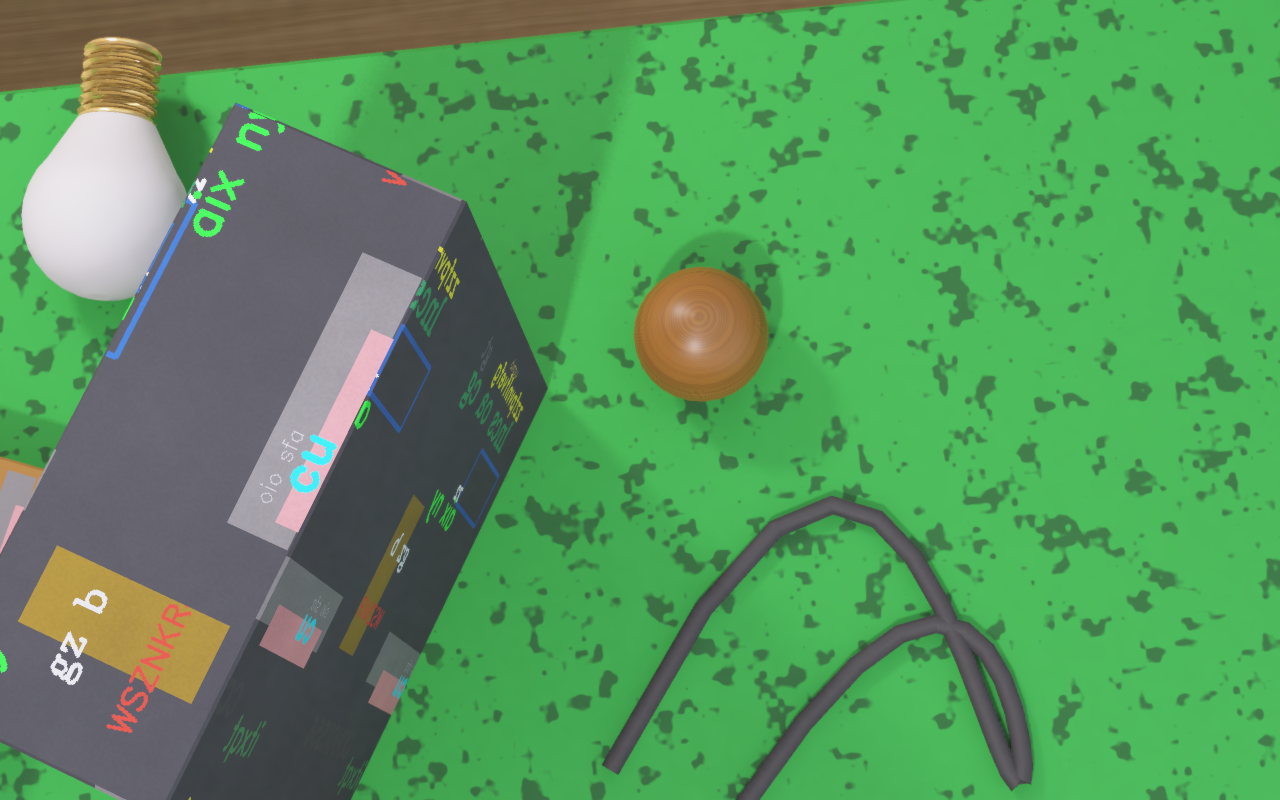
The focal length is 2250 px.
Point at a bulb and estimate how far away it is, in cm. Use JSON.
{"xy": [105, 179], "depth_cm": 70.5}
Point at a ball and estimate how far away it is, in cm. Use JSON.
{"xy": [701, 334], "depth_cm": 69.2}
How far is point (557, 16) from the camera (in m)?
1.372
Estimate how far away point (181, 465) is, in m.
0.531
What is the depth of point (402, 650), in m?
0.688
